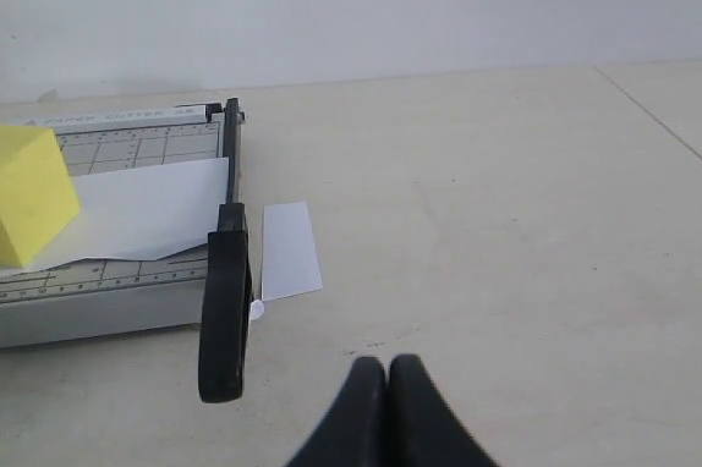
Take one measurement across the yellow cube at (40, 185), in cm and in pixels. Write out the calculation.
Actual span: about 7.4 cm
Edges: (40, 127), (40, 251)
Span in the image = 251 - 127 = 124 px
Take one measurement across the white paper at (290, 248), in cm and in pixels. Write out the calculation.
Actual span: about 3.6 cm
Edges: (263, 254), (314, 244)
Span in the image = sqrt((314 - 263)^2 + (254 - 244)^2) = 52 px
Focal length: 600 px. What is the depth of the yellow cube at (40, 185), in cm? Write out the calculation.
Depth = focal length * actual span / span in the image = 600 * 7.4 / 124 = 35.8 cm
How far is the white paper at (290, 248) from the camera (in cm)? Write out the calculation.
Depth = focal length * actual span / span in the image = 600 * 3.6 / 52 = 41.5 cm
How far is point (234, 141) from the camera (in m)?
0.478
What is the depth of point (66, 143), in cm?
47.7
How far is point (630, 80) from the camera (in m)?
0.662
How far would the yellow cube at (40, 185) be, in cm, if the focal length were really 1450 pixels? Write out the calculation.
Depth = focal length * actual span / span in the image = 1450 * 7.4 / 124 = 86.5 cm
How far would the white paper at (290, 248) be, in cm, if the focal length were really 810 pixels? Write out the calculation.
Depth = focal length * actual span / span in the image = 810 * 3.6 / 52 = 56.1 cm
